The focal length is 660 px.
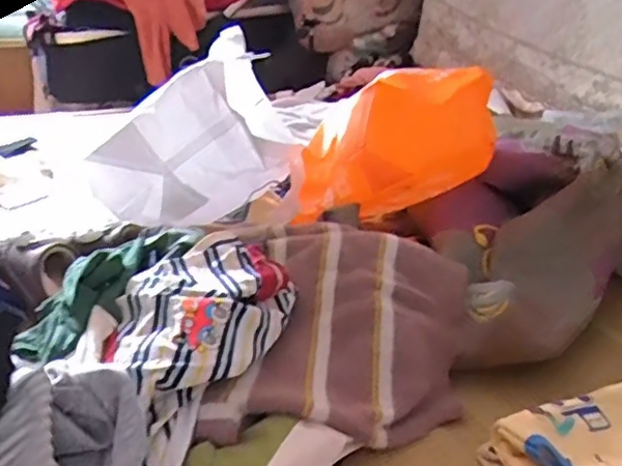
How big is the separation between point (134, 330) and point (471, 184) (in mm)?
603

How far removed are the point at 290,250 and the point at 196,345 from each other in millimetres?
222

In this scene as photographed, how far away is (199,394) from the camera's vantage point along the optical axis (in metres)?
0.612

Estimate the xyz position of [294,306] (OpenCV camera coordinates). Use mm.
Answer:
(-18, 82, 733)

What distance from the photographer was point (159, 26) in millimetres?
1898

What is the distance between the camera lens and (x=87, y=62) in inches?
76.30

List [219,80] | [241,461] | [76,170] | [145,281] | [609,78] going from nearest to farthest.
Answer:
[241,461] → [145,281] → [219,80] → [76,170] → [609,78]

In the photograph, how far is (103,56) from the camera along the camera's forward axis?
1.931 m

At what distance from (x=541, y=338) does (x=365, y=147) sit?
1.117 feet

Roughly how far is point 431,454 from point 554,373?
0.898 ft

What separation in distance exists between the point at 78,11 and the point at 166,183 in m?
1.229

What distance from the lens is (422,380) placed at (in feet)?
2.318

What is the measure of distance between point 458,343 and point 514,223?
23.8 centimetres

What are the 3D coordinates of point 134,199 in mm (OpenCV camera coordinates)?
(-244, -46, 906)

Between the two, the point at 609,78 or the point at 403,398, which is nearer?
the point at 403,398

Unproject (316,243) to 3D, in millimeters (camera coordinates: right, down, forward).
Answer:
(7, 13, 788)

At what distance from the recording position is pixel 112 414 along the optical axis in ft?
1.705

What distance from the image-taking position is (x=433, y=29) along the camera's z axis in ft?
6.445

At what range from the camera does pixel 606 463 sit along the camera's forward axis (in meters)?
0.623

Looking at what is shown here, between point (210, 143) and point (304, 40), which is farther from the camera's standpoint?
point (304, 40)

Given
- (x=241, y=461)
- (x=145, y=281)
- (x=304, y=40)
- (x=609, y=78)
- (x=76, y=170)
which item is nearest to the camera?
(x=241, y=461)

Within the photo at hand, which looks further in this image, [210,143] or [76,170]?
[76,170]

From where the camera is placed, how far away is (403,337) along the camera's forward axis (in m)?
0.716
